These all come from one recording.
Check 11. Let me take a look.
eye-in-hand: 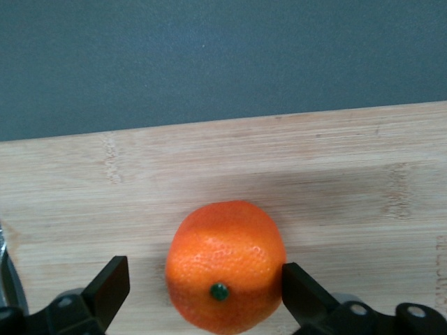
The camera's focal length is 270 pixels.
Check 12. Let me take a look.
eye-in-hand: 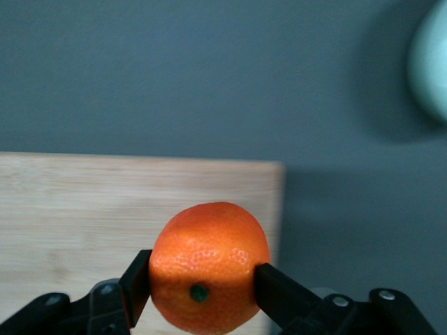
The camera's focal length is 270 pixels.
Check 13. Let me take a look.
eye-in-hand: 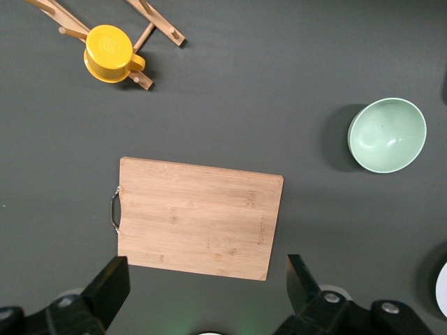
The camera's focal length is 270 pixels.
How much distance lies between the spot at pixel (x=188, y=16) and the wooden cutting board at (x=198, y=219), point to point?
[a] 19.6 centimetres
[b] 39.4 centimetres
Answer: [b] 39.4 centimetres
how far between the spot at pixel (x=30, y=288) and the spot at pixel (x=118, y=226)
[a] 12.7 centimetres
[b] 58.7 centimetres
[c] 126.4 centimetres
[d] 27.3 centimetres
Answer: [d] 27.3 centimetres
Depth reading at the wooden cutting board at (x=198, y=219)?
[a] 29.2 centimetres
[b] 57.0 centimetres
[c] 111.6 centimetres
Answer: [b] 57.0 centimetres
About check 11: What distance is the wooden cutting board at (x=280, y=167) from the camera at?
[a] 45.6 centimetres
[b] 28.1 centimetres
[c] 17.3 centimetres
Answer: [c] 17.3 centimetres
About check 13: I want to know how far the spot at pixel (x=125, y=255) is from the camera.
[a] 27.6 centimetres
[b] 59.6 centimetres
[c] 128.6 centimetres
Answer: [b] 59.6 centimetres
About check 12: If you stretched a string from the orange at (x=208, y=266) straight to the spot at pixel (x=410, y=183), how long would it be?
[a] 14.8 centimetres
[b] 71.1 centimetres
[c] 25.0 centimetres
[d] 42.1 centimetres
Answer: [c] 25.0 centimetres
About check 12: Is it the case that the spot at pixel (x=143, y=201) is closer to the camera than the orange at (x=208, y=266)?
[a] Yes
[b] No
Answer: [b] No
